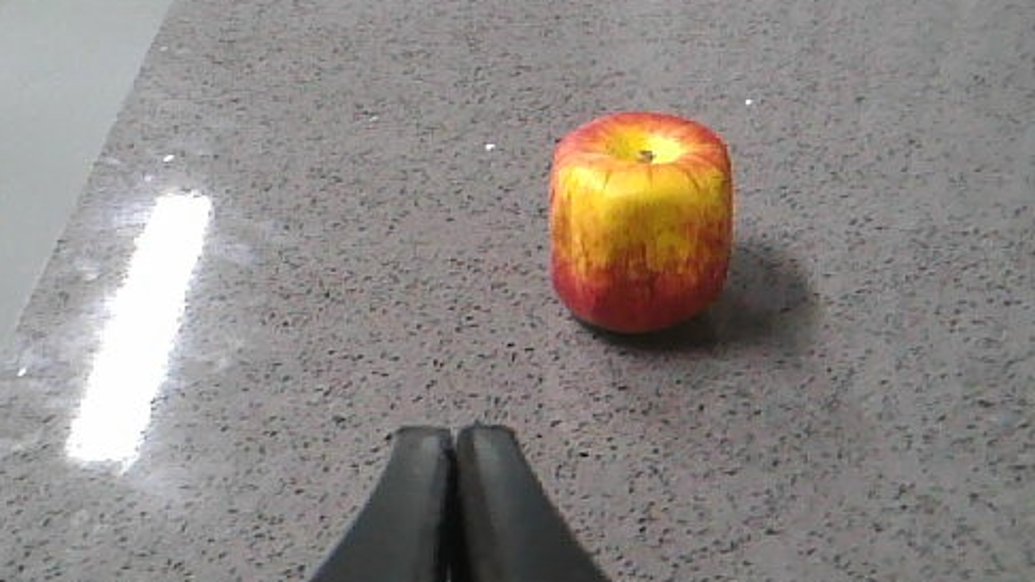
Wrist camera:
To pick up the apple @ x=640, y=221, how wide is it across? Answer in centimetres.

6.0 centimeters

